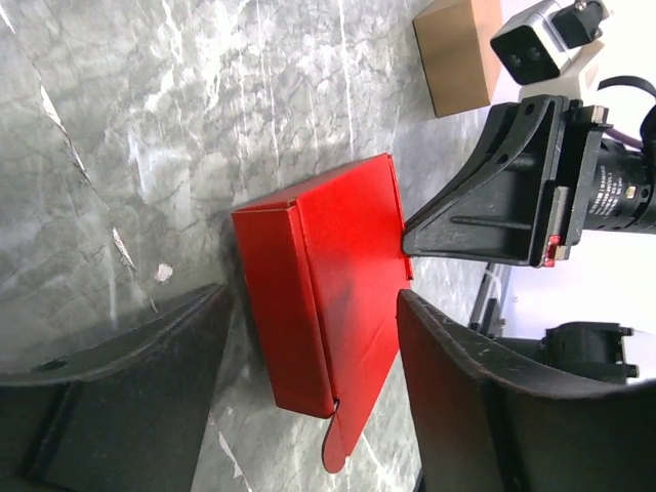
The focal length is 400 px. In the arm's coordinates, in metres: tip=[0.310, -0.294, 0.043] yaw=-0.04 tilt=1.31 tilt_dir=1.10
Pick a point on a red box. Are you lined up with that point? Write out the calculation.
Red box: pixel (326, 267)
Where the gripper would land, going straight down: (310, 296)
Offset right in the image ≈ 0.004 m
Offset up in the image ≈ 0.011 m
Image right, in the arm's axes = (cos(yaw), sin(yaw)) = (cos(-0.04), sin(-0.04)) = (0.999, -0.040)
Image up, in the arm's axes = (-sin(yaw), cos(yaw)) = (0.040, 0.999)
Move = offset right × image right + offset up × image up = 0.004 × (0.999, -0.040) + 0.011 × (0.040, 0.999) = (0.004, 0.011) m
Target = tip + move = (0.310, -0.294) + (0.004, 0.011) = (0.314, -0.283) m
Distance to move = √(0.004² + 0.011²) = 0.012 m
Lined up (within 0.02 m)? 0.012 < 0.02, so yes
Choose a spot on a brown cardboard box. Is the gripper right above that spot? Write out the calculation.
Brown cardboard box: pixel (454, 30)
Where the gripper would land, going straight down: (310, 296)
Offset right in the image ≈ 0.189 m
Offset up in the image ≈ 0.241 m
Image right, in the arm's axes = (cos(yaw), sin(yaw)) = (cos(-0.04), sin(-0.04)) = (0.999, -0.040)
Image up, in the arm's axes = (-sin(yaw), cos(yaw)) = (0.040, 0.999)
Move = offset right × image right + offset up × image up = 0.189 × (0.999, -0.040) + 0.241 × (0.040, 0.999) = (0.198, 0.233) m
Target = tip + move = (0.310, -0.294) + (0.198, 0.233) = (0.508, -0.061) m
Distance to move = √(0.198² + 0.233²) = 0.306 m
Lined up (within 0.02 m)? 0.306 ≥ 0.02, so no
